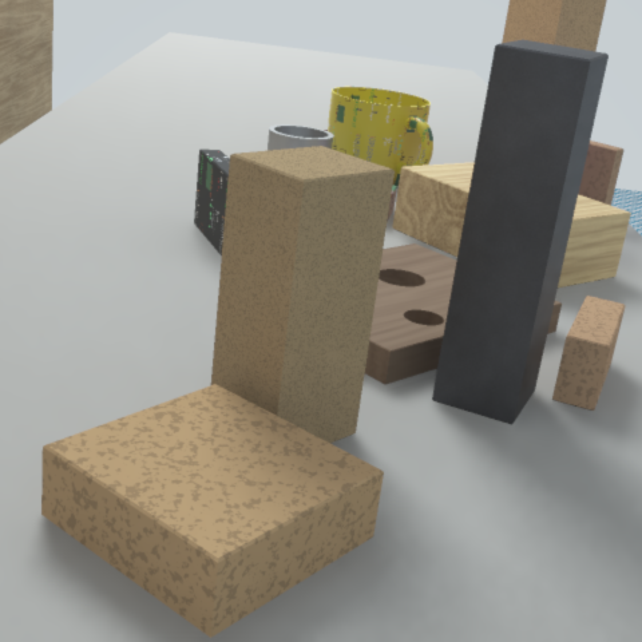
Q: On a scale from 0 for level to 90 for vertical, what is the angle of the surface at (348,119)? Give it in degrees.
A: ~89°.
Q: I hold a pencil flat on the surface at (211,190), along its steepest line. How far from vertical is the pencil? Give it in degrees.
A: ~0°.
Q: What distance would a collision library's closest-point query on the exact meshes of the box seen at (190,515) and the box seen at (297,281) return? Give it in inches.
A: ~0.3 in.
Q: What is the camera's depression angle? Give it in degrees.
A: ~22°.
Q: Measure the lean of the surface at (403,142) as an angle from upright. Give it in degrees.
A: ~3°.
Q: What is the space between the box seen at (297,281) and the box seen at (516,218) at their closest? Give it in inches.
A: ~2.2 in.
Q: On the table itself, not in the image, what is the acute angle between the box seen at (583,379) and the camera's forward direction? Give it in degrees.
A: ~20°.
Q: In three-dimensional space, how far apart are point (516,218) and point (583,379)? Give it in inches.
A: ~3.8 in.
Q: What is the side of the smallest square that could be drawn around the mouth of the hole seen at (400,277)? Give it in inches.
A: ~1.1 in.
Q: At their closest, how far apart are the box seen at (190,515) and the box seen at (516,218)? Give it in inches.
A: ~4.3 in.
